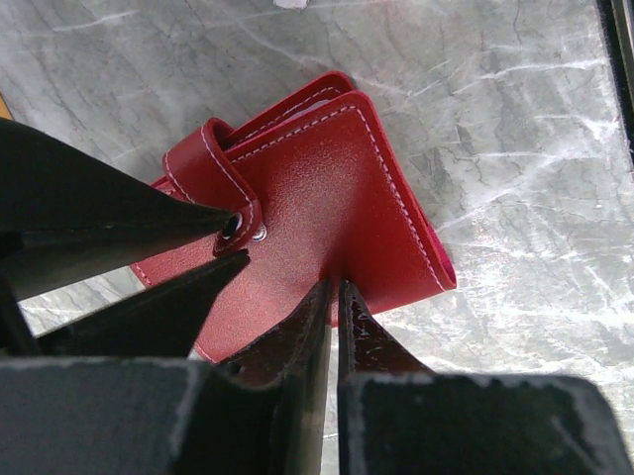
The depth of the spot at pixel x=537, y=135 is 12.1cm.
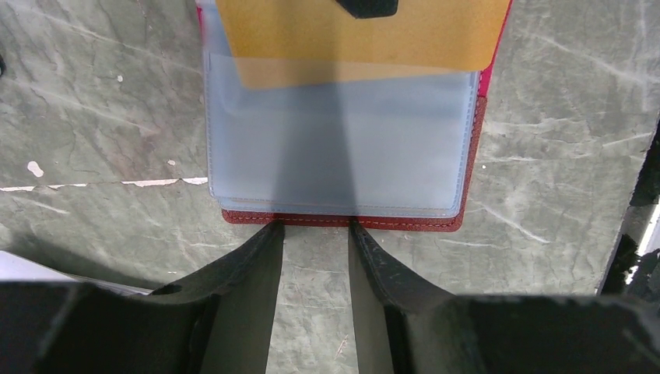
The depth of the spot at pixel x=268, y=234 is 12.0cm.
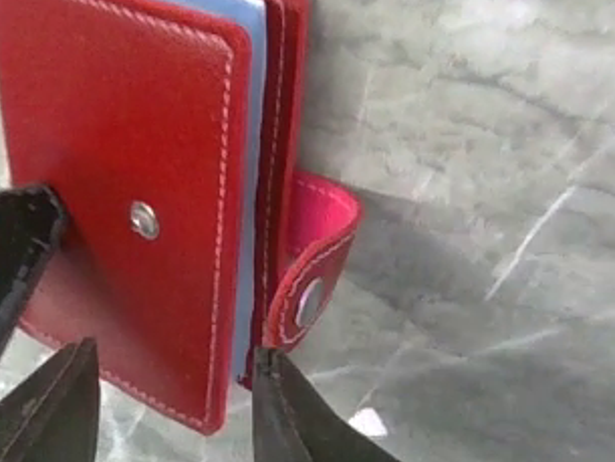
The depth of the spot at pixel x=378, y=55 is 17.3cm.
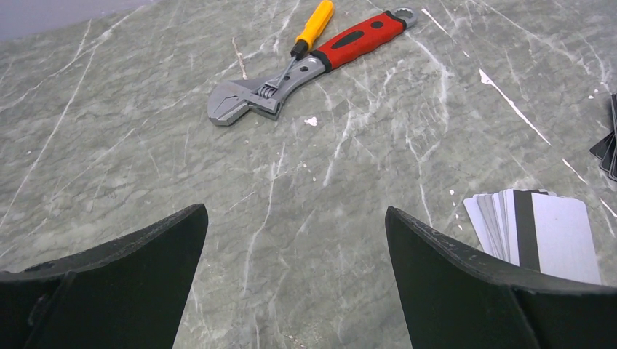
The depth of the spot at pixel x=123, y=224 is 25.6cm.
